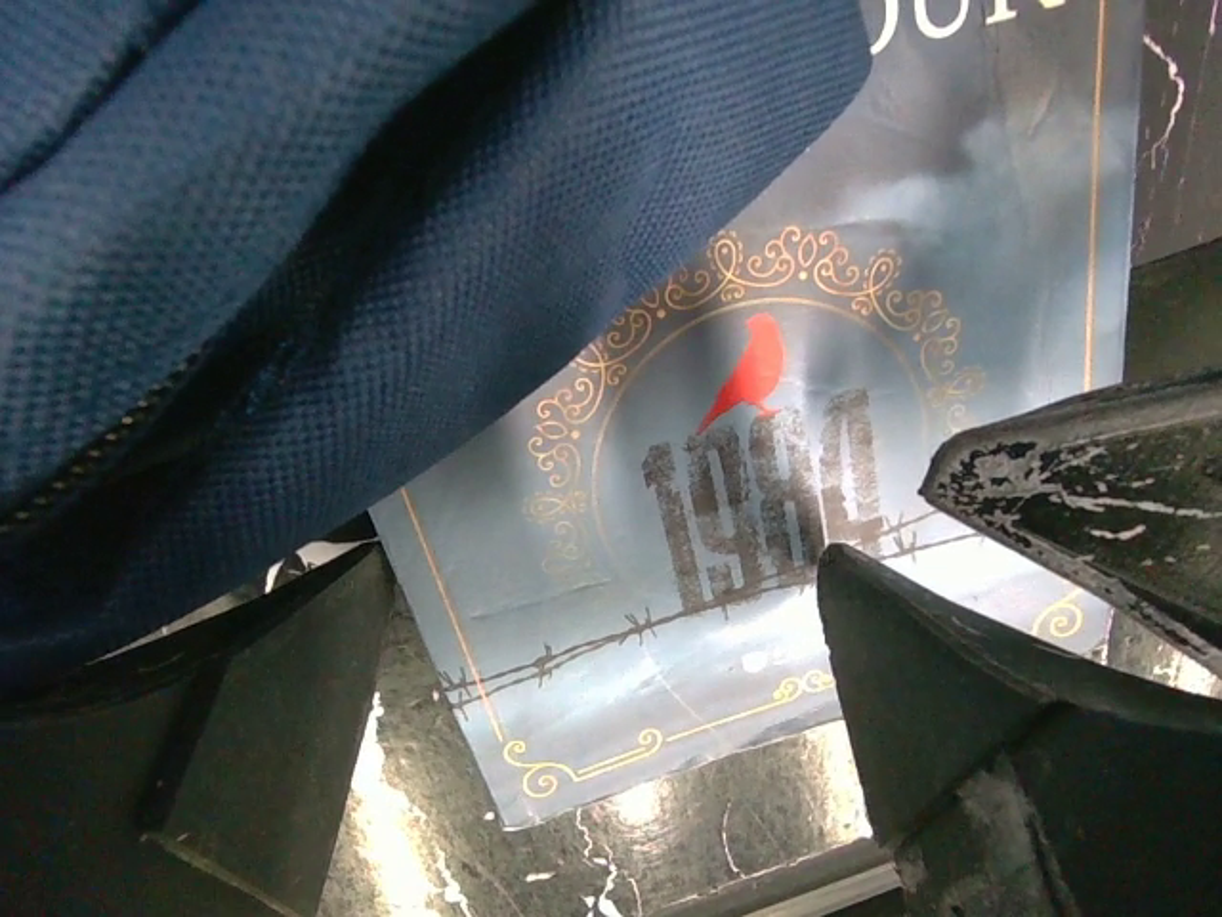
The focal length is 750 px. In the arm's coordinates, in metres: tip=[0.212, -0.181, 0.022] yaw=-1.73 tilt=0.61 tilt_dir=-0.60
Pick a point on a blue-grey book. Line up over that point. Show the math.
Blue-grey book: at (841, 363)
Going straight down, the gripper lands at: (604, 562)
Error right in the picture ≈ 0.043 m
Error up in the picture ≈ 0.040 m
Picture right, in the arm's axes = (cos(yaw), sin(yaw)) = (cos(-1.73), sin(-1.73)) = (-0.159, -0.987)
Picture up, in the arm's axes = (-sin(yaw), cos(yaw)) = (0.987, -0.159)
Move = error right × picture right + error up × picture up = 0.043 × (-0.159, -0.987) + 0.040 × (0.987, -0.159) = (0.033, -0.049) m
Target = tip + move = (0.212, -0.181) + (0.033, -0.049) = (0.245, -0.230) m
Length of the move = √(0.033² + (-0.049)²) = 0.059 m
Lined up to begin with (within 0.02 m)? 0.059 ≥ 0.02, so no
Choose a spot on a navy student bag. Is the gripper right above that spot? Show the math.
Navy student bag: at (344, 251)
Going straight down, the gripper lands at: (604, 562)
Error right in the picture ≈ -0.041 m
Error up in the picture ≈ 0.062 m
Picture right, in the arm's axes = (cos(yaw), sin(yaw)) = (cos(-1.73), sin(-1.73)) = (-0.159, -0.987)
Picture up, in the arm's axes = (-sin(yaw), cos(yaw)) = (0.987, -0.159)
Move = error right × picture right + error up × picture up = -0.041 × (-0.159, -0.987) + 0.062 × (0.987, -0.159) = (0.068, 0.031) m
Target = tip + move = (0.212, -0.181) + (0.068, 0.031) = (0.280, -0.150) m
Length of the move = √(0.068² + 0.031²) = 0.075 m
Lined up (within 0.02 m)? 0.075 ≥ 0.02, so no
